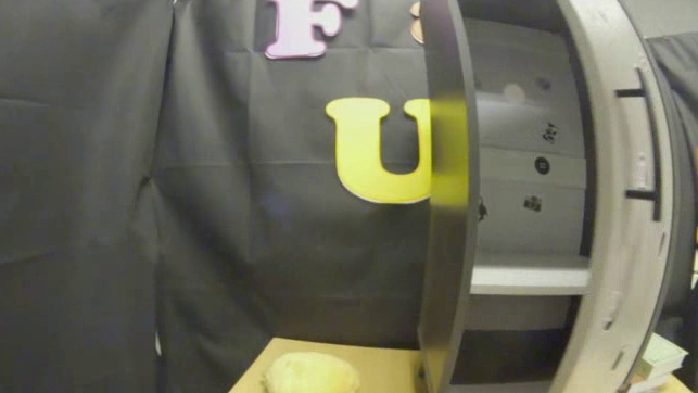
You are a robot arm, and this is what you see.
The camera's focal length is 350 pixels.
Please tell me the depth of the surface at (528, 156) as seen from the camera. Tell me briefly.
The surface at (528, 156) sits about 75.0 cm away.
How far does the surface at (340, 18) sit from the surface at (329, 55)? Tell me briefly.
Around 18.0 cm.
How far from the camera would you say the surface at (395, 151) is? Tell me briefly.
About 96.3 cm from the camera.
